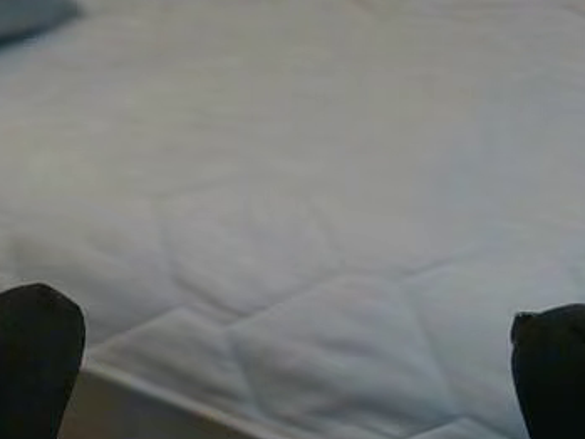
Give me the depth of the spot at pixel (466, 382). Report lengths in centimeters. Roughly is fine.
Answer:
Estimated at 40 cm.
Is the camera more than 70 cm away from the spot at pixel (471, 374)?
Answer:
No.
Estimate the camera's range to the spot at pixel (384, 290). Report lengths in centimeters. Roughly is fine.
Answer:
44 cm.
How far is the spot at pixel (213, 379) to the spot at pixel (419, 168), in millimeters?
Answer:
That's roughly 229 mm.
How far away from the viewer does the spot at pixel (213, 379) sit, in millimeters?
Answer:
Approximately 440 mm.
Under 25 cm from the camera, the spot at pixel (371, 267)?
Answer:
No.
